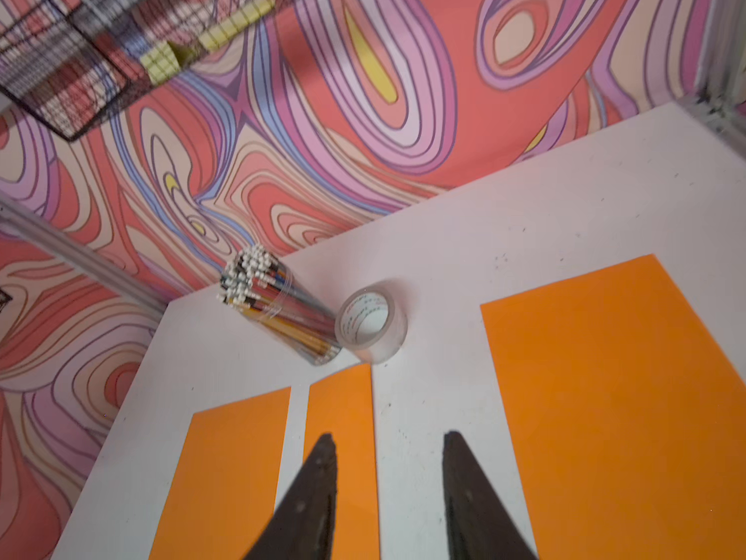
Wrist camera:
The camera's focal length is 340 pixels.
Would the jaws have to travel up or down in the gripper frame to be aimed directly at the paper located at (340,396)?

Down

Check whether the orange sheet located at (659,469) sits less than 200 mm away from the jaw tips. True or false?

False

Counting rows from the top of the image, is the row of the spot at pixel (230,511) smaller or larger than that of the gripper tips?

Larger

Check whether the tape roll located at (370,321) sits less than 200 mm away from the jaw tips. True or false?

False

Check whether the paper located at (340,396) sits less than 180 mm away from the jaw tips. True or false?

False

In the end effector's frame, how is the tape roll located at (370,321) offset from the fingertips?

44 mm left, 229 mm down, 370 mm forward

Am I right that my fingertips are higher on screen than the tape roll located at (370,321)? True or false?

False

